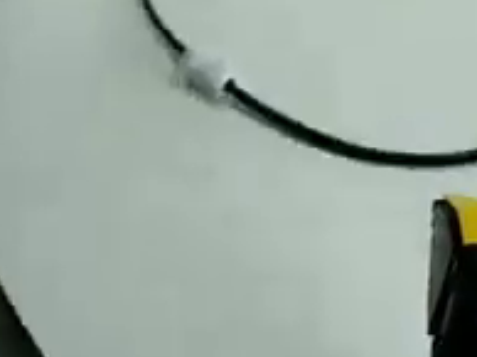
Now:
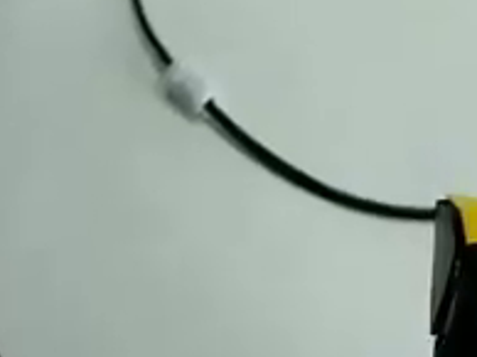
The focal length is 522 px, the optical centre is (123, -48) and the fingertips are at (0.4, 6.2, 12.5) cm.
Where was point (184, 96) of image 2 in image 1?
[204, 82]
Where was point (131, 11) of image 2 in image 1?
[142, 11]
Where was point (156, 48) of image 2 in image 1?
[169, 40]
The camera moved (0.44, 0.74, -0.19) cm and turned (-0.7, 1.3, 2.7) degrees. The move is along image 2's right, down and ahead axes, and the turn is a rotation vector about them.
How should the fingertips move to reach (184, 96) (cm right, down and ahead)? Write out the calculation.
Match in image 1: (204, 82)
Lens distortion: too large to triangulate
Estimated depth ~ 29.1 cm
Right of the camera ~ 3.5 cm
Down from the camera ~ 8.2 cm
From the fingertips = (right, down, depth) - fingertips = (3.5, 8.2, 29.1) - (0.4, 6.2, 12.5) = (3.1, 2.0, 16.6) cm
Between the fingers? no
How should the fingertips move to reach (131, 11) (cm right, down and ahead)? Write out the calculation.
Match in image 1: (142, 11)
Lens distortion: small
Corrected for the turn = (142, 11) rotated by (0.7, -1.3, -2.7) degrees = (133, 4)
Disparity in y = 4 - 11 = -7 px, too small to triangulate
Estimated depth ~ 36.8 cm
Right of the camera = (x - centre x) * depth / focal length = (131 - 123) * 36.8 / 522 = 0.6 cm
Down from the camera = (y - centre y) * depth / focal length = (11 - (-48)) * 36.8 / 522 = 4.2 cm
From the fingertips = (right, down, depth) - fingertips = (0.6, 4.2, 36.8) - (0.4, 6.2, 12.5) = (0.2, -2.0, 24.3) cm
Between the fingers? no
